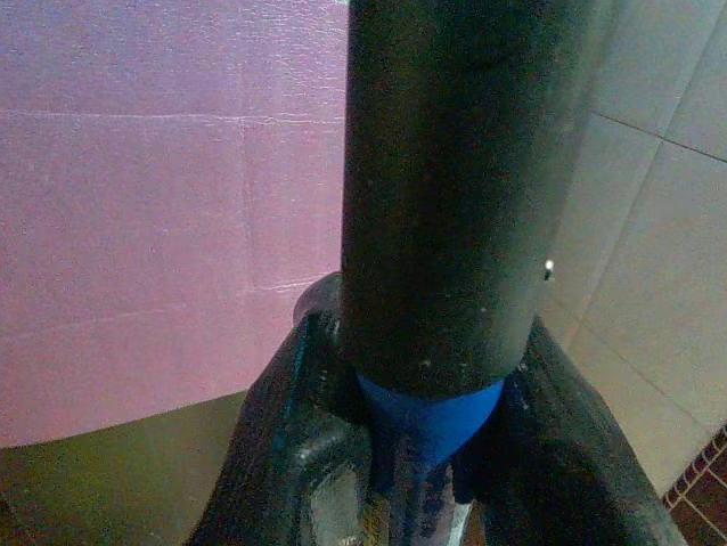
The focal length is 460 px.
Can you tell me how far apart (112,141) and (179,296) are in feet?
0.453

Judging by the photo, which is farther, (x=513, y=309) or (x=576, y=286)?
(x=576, y=286)

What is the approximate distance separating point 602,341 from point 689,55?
30.7 centimetres

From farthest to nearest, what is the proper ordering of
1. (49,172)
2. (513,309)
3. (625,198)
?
(625,198), (49,172), (513,309)

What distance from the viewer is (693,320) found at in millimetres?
441

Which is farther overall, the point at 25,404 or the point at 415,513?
the point at 25,404

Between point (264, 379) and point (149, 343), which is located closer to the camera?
point (264, 379)

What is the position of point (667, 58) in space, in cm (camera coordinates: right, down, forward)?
(27.9, -19.7, 42.1)

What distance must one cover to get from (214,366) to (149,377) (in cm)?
5.8

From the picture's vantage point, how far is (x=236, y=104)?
0.330m

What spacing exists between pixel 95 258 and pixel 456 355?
36.6 cm

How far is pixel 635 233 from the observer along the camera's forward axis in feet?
1.581

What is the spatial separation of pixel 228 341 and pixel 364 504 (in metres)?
0.397

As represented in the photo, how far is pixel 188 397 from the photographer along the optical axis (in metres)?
0.464

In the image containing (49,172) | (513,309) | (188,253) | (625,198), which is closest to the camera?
(513,309)

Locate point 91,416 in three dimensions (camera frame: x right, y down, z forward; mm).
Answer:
(-253, 133, 433)

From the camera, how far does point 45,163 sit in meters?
0.306

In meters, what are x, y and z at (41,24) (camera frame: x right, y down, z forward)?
(-0.186, -0.144, 0.267)

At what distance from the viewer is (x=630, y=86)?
458 mm

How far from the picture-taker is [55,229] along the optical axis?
330 millimetres

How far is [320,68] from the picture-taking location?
0.339 meters

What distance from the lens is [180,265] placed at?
1.248 ft

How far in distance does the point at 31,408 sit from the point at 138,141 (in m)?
0.260
